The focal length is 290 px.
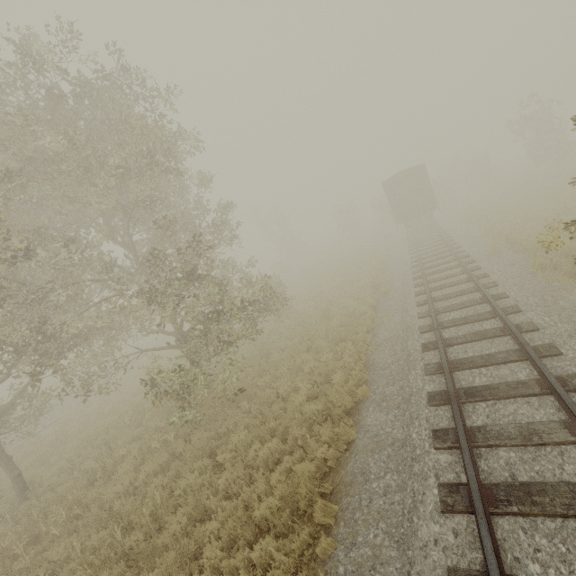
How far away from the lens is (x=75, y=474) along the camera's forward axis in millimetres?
9477

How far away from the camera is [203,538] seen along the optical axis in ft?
18.0

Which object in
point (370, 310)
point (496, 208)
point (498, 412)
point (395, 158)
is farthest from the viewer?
point (395, 158)

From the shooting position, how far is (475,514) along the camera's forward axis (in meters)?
3.64

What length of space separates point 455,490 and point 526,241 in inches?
488

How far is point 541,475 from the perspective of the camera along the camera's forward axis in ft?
12.5

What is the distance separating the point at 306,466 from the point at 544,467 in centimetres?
392

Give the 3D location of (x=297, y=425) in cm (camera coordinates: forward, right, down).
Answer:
(743, 24, 354)

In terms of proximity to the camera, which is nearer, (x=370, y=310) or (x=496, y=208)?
(x=370, y=310)

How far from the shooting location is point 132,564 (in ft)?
18.2

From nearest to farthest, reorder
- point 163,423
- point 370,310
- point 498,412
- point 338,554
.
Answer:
point 338,554, point 498,412, point 163,423, point 370,310

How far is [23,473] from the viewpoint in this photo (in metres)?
11.8

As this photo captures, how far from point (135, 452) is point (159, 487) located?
2.59m

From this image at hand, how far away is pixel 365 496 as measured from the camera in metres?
4.71

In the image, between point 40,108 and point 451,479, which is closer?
point 451,479

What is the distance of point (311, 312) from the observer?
16.2 m

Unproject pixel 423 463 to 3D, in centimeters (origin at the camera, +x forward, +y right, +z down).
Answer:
(466, 219, 283)

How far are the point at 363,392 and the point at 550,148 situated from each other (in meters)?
32.7

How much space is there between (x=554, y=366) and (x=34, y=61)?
1323 centimetres

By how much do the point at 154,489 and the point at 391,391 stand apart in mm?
6474

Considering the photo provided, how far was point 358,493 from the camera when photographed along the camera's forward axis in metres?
4.83

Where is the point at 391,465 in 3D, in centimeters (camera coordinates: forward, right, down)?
(502, 181, 310)

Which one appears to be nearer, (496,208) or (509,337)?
(509,337)
